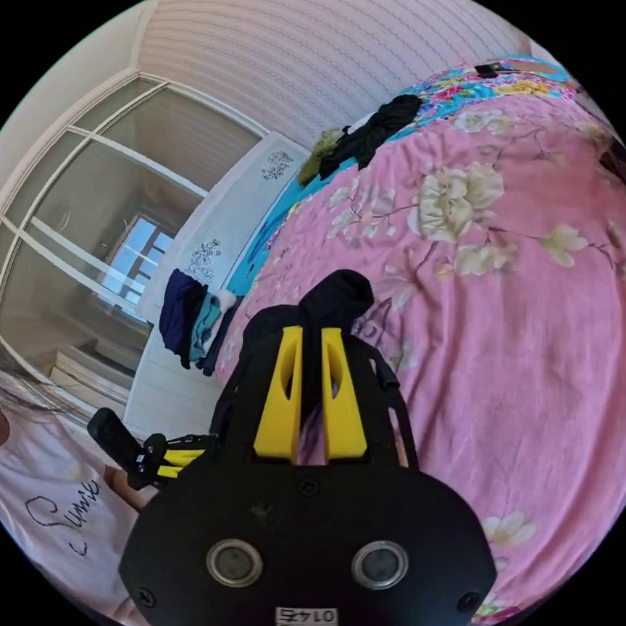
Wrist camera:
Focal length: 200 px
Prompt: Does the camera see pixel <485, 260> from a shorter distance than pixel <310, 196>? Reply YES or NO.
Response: YES

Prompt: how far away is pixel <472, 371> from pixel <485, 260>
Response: 4.5 inches

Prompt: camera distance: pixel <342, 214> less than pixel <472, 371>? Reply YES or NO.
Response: NO

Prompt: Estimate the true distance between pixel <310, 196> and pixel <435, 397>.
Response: 35.7 inches

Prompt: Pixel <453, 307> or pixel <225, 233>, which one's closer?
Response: pixel <453, 307>

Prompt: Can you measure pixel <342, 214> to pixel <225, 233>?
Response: 41.3 inches

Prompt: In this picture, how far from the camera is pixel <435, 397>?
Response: 5.9 inches

